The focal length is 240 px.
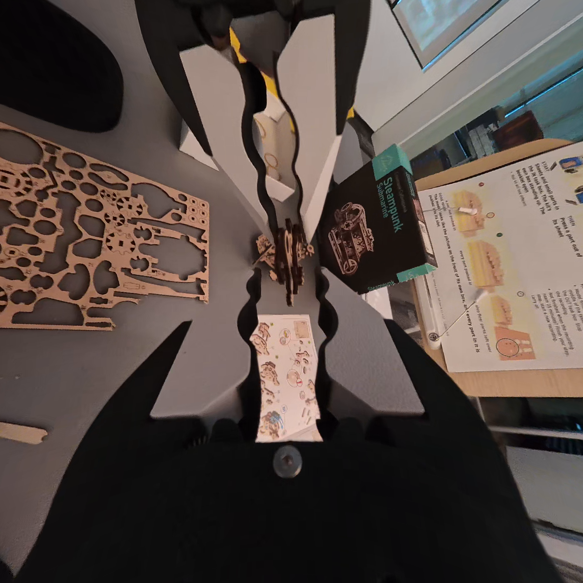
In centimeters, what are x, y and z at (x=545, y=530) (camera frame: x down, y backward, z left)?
(247.9, -254.3, -264.4)

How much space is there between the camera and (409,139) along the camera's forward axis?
2919 mm

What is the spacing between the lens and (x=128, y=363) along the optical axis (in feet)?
0.696

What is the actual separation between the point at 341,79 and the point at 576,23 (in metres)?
3.703

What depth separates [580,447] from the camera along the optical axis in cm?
312.8

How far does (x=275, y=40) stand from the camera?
11.9 cm

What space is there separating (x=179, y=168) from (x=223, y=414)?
317 mm

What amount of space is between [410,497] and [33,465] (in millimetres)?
239

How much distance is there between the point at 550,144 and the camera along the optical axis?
13.34 inches

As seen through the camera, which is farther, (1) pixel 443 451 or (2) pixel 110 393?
(2) pixel 110 393

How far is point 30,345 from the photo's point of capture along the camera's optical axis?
0.578 ft

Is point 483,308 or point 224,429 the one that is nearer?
point 224,429

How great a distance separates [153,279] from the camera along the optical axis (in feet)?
0.802

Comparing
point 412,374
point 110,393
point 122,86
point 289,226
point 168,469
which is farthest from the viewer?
point 122,86

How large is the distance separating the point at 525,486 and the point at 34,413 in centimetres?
468.4

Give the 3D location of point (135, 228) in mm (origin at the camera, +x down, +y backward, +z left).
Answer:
(-63, -244, 155)

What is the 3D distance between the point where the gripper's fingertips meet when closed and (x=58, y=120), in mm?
263

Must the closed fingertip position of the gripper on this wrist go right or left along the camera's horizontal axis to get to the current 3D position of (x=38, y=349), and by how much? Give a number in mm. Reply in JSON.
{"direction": "left", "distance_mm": 183}

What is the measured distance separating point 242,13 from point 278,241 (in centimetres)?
9.8

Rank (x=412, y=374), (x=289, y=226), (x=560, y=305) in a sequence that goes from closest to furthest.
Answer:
(x=412, y=374) < (x=289, y=226) < (x=560, y=305)

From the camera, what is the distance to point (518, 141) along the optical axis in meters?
2.674

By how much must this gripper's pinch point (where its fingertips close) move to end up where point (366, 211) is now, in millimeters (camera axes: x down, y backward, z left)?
(-108, -218, -116)

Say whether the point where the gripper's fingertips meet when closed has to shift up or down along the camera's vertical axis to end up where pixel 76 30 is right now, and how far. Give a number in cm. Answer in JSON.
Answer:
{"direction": "up", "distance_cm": 24.3}

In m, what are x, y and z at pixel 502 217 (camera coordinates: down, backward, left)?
(-0.104, -0.343, -0.297)

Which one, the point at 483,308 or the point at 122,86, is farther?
the point at 483,308

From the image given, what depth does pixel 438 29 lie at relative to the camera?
2.310 meters

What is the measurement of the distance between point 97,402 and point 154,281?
0.364 feet
